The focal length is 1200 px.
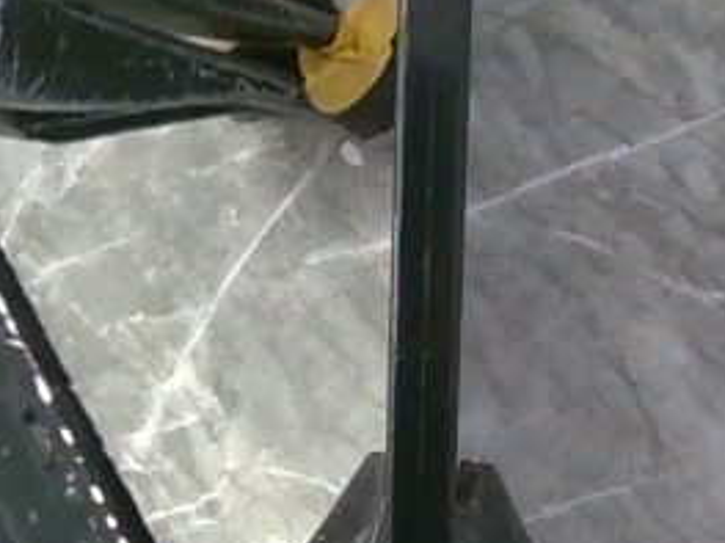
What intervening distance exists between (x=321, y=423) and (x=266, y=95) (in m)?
0.098

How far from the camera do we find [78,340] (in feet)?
1.287

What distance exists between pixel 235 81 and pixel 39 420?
182 mm

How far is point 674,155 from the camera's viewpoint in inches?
10.41

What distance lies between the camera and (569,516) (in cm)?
28.3

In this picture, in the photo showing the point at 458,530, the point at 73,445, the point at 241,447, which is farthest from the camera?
the point at 73,445

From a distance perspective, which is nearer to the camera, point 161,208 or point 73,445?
point 161,208

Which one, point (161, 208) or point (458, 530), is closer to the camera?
point (458, 530)

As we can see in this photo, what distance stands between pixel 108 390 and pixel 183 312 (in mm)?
42

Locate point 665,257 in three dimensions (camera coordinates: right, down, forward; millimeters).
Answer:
(69, -3, 266)

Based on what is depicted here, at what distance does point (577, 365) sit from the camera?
0.920 feet

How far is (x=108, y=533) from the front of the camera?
387 mm

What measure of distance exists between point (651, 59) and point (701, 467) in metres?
0.093

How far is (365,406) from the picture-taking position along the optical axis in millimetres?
321

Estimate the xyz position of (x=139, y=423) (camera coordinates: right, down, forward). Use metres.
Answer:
(-0.068, 0.047, 0.375)

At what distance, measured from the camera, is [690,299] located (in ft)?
0.862

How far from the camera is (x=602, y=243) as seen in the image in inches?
10.87

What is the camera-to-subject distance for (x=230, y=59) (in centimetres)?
26.9

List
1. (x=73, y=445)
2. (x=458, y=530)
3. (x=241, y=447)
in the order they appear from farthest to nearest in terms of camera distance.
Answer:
(x=73, y=445) > (x=241, y=447) > (x=458, y=530)

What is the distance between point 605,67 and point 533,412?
0.275 feet

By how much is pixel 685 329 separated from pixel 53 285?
0.716 ft

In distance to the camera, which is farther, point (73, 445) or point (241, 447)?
point (73, 445)

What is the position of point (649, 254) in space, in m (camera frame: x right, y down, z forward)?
(0.066, -0.004, 0.269)
